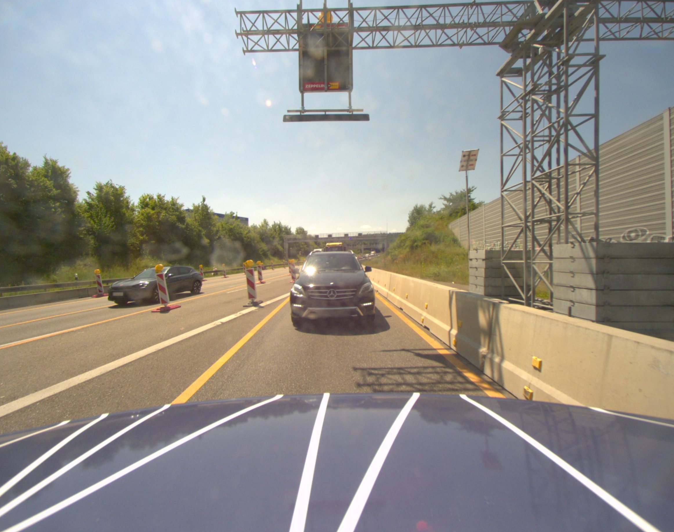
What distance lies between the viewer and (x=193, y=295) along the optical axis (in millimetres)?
13155

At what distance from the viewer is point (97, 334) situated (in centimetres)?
640

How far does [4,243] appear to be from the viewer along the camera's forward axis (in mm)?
19754

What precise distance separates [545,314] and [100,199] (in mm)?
40498

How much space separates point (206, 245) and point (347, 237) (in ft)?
115

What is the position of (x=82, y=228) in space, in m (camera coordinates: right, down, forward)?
(-26.88, -3.92, 26.87)

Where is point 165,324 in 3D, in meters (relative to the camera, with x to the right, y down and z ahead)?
(-4.76, 1.62, 7.19)

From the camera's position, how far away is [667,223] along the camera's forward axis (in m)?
9.11

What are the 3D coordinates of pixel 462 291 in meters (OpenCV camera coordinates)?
(5.47, 1.12, 11.91)

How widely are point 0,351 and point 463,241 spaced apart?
34391 mm

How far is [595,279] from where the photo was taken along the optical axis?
4.04m

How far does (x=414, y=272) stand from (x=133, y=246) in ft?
101

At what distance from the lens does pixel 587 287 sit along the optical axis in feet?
13.7

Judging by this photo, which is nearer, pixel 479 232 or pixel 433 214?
pixel 479 232

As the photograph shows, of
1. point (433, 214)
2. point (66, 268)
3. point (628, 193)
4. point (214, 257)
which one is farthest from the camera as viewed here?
point (433, 214)

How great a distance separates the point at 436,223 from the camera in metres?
38.6

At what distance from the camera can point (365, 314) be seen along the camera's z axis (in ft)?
20.0

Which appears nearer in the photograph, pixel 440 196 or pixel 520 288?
pixel 520 288

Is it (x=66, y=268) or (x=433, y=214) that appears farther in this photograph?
(x=433, y=214)

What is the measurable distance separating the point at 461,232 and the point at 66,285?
3705cm

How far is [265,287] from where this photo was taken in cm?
1570

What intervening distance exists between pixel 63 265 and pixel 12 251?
10.1 feet

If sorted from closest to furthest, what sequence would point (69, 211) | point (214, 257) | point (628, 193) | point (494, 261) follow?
point (494, 261), point (628, 193), point (69, 211), point (214, 257)
